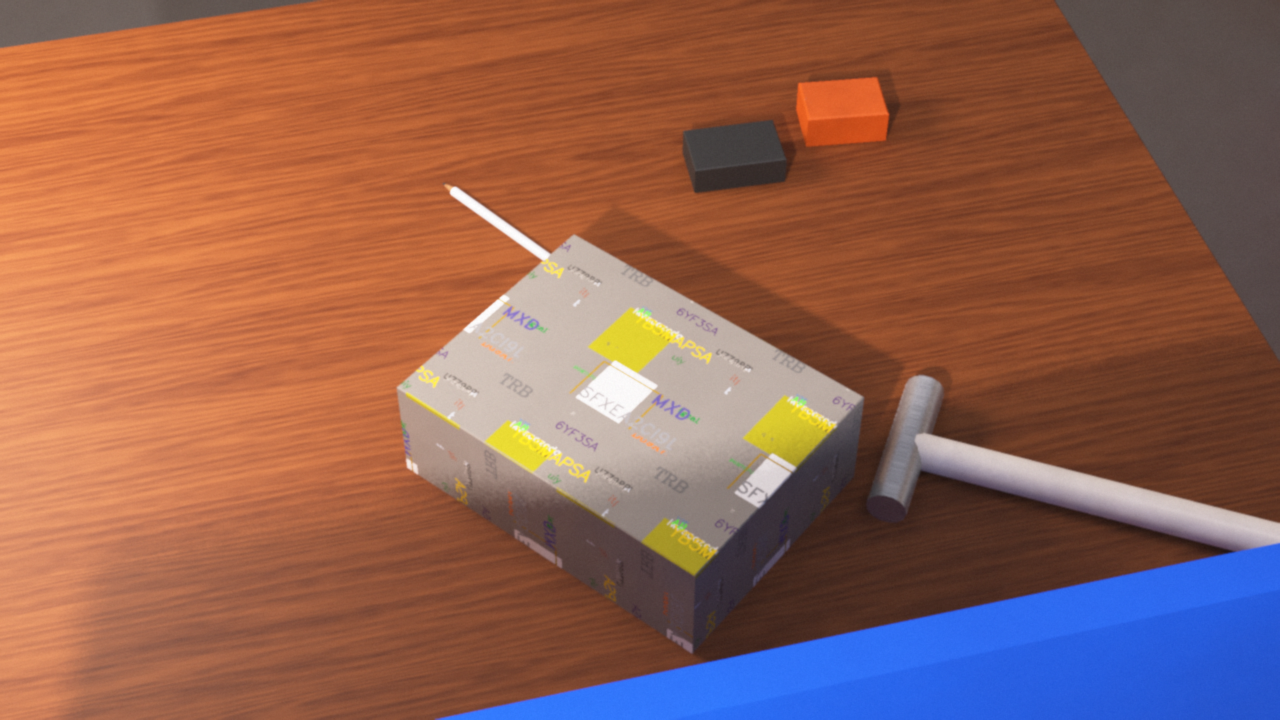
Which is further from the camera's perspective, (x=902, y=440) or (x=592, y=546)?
(x=902, y=440)

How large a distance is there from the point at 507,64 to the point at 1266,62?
176.6 centimetres

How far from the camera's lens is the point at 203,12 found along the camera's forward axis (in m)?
3.092

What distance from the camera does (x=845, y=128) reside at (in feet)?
5.054

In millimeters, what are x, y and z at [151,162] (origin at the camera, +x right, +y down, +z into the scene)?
(-379, -153, 1539)

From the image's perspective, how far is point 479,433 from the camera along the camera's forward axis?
1247mm

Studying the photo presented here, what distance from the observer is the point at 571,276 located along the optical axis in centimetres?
134.0

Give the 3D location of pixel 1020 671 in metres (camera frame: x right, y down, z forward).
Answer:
(0.142, 0.117, 0.743)

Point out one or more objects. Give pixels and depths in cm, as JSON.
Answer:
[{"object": "block", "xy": [842, 112], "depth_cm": 153.4}, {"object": "pen", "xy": [497, 222], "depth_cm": 148.5}]

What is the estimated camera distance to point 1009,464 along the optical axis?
130.6cm

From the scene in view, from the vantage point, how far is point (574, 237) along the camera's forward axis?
136.5 cm

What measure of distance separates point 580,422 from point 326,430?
20.5 centimetres

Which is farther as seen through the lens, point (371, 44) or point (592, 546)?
point (371, 44)

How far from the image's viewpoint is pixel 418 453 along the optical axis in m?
1.311

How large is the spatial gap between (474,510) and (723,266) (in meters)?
0.285

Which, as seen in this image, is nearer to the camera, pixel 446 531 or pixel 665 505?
pixel 665 505

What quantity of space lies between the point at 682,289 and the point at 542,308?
0.161 m

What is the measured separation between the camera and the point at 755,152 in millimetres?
1511
